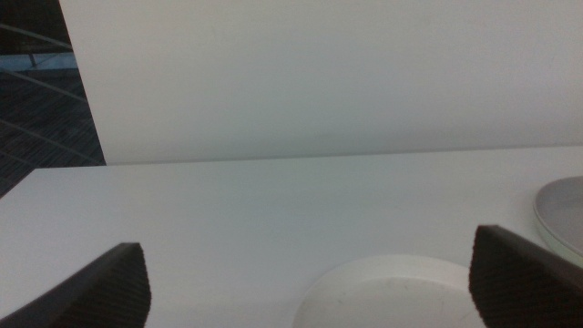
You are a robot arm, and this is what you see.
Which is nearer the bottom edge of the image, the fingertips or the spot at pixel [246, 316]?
The spot at pixel [246, 316]

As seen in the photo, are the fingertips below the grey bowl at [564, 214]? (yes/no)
Yes

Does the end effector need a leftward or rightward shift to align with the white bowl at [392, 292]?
Right

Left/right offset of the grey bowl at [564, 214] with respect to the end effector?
Right 11.4 inches

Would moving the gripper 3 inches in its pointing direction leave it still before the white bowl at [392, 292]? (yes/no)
Yes

